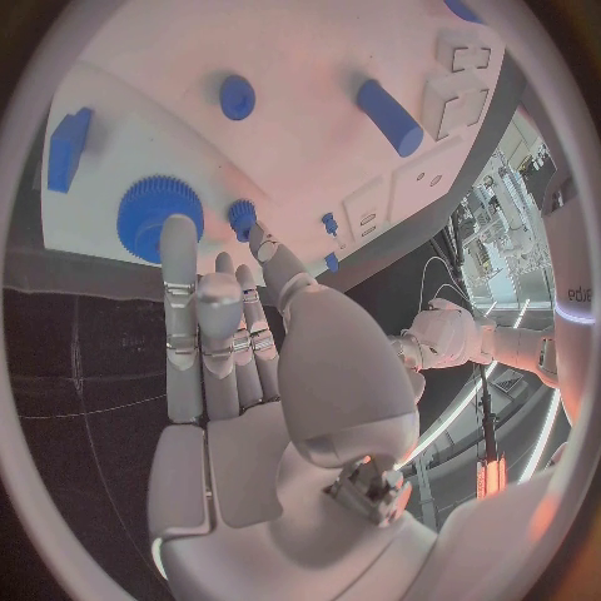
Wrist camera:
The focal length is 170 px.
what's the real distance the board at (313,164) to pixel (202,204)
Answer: 3.2 in
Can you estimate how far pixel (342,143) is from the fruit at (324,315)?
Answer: no fruit in this image
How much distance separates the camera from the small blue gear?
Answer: 4.5 in
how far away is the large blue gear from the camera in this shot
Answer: 2.7 in
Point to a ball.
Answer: can't see any ball
